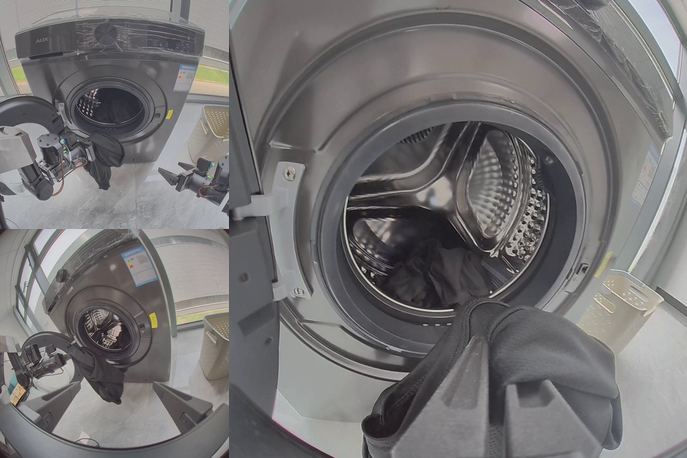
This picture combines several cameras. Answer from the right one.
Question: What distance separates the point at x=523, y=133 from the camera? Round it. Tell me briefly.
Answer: The camera depth at the point at x=523, y=133 is 16 cm.

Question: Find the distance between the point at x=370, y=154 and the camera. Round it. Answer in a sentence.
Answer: Seen from the camera, the point at x=370, y=154 lies at a depth of 13 cm.

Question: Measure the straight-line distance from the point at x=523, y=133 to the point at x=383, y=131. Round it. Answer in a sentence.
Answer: The Euclidean distance from the point at x=523, y=133 to the point at x=383, y=131 measures 12 cm.

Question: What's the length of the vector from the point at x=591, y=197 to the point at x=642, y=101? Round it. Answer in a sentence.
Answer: The vector from the point at x=591, y=197 to the point at x=642, y=101 has a length of 16 cm.

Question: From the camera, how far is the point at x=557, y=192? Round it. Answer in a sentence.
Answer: The point at x=557, y=192 has a depth from the camera of 23 cm.

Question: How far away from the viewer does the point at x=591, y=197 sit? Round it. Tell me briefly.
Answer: The point at x=591, y=197 sits 21 cm from the camera.

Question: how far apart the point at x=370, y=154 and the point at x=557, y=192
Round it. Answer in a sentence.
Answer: distance from the point at x=370, y=154 to the point at x=557, y=192 is roughly 22 cm

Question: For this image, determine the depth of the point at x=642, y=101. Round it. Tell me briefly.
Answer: The point at x=642, y=101 sits 16 cm from the camera.

